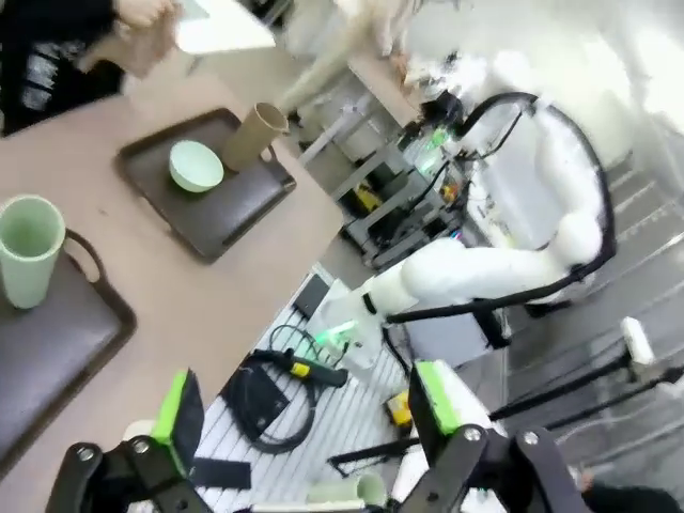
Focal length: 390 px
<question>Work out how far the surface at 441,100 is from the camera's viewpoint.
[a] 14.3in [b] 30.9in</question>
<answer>b</answer>
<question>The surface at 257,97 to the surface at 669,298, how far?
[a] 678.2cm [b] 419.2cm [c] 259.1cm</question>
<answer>b</answer>
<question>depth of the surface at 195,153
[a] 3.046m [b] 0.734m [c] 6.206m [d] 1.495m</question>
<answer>b</answer>
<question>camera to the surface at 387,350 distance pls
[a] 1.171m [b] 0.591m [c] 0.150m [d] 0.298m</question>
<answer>a</answer>
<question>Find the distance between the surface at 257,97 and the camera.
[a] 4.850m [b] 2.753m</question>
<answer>b</answer>
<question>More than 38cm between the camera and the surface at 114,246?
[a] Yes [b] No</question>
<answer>a</answer>
